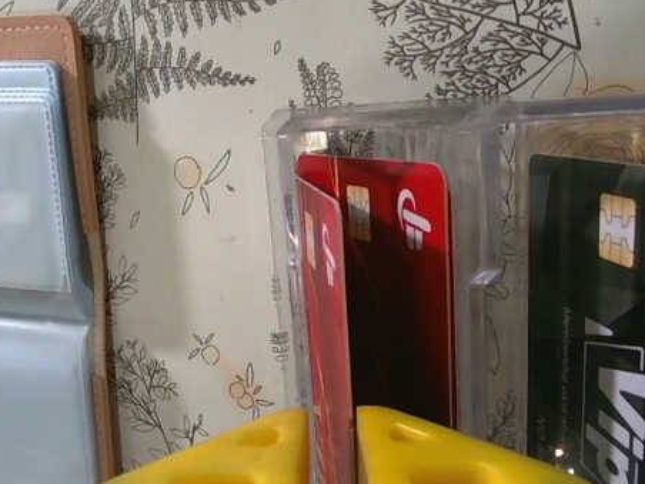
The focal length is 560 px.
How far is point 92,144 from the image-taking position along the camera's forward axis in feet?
0.505

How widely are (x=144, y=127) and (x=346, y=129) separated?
0.056m

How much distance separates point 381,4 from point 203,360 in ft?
0.352

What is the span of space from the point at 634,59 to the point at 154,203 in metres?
0.124

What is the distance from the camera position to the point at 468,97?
0.425 ft

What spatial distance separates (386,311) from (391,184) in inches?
0.94

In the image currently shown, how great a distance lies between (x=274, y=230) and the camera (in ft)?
0.486

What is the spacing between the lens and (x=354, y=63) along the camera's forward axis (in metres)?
0.133

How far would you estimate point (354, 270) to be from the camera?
0.360 ft

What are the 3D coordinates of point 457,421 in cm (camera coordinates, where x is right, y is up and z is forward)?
(2.3, -3.0, 9.5)

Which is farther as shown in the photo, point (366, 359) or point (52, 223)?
point (52, 223)

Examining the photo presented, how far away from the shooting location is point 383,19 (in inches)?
5.10

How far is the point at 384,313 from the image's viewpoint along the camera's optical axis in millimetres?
105

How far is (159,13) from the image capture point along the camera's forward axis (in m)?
0.141

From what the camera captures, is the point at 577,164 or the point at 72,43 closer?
the point at 577,164

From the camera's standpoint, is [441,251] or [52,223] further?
[52,223]

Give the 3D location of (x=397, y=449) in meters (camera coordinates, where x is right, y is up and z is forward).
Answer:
(0.010, -0.027, 0.075)

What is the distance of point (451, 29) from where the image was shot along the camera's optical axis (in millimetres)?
127

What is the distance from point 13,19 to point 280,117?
0.251 ft

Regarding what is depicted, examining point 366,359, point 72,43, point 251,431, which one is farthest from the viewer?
point 72,43

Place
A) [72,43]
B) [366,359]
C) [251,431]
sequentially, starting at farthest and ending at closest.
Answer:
[72,43], [366,359], [251,431]

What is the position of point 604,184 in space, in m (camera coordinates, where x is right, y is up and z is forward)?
(0.046, 0.009, 0.091)

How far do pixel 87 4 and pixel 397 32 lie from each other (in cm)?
8.2
